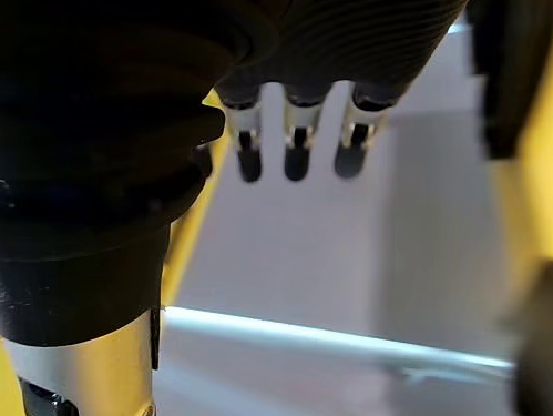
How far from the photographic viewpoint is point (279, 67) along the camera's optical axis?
0.09m

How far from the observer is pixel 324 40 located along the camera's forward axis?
0.08 m

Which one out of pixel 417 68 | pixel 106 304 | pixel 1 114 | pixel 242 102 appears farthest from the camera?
pixel 242 102

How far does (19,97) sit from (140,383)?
72 millimetres

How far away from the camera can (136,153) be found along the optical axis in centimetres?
5.4

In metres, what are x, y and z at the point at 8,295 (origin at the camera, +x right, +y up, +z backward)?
(-0.049, -0.016, -0.057)

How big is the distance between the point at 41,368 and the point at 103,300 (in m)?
0.02

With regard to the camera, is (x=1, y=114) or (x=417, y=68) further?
(x=417, y=68)

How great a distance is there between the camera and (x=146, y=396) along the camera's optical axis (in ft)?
0.29

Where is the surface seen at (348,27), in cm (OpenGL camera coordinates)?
(1.6, 4.1, -7.7)

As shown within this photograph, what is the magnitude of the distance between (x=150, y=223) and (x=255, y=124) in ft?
0.34

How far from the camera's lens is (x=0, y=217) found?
4.9cm

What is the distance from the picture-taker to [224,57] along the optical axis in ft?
0.20

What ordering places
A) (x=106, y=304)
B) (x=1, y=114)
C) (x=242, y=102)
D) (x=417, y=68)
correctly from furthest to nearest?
(x=242, y=102), (x=417, y=68), (x=106, y=304), (x=1, y=114)

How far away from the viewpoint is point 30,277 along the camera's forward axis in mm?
56

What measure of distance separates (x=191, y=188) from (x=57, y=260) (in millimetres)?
27

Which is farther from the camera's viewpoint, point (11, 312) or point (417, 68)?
point (417, 68)

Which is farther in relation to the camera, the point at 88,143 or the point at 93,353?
the point at 93,353

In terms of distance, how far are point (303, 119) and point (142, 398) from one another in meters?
0.13

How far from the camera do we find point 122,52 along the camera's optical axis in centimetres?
4.6

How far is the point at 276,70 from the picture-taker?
0.09m

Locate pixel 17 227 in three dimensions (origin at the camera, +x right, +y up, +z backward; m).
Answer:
(-0.040, -0.003, -0.049)

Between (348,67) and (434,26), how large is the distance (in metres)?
0.02
